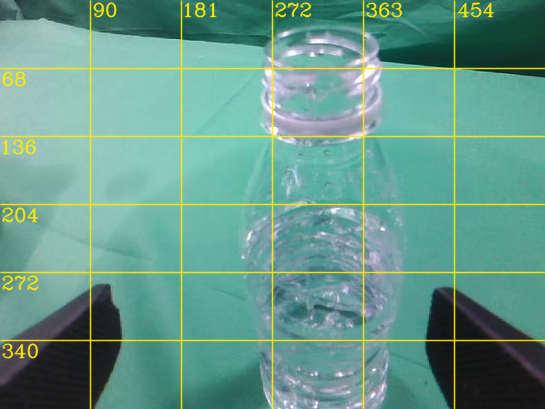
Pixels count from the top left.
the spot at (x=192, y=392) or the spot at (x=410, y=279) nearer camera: the spot at (x=192, y=392)
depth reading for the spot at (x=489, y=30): 43.8 cm
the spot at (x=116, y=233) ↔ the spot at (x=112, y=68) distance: 30.0 cm
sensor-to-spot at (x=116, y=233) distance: 31.1 cm
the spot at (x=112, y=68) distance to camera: 53.0 cm
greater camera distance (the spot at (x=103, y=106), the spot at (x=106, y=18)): the spot at (x=106, y=18)
